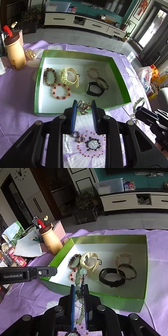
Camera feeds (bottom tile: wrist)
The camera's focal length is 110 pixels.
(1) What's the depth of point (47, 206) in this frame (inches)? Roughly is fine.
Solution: Approximately 97 in
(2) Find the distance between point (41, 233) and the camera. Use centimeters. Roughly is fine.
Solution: Approximately 44 cm
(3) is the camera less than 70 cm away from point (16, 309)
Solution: Yes
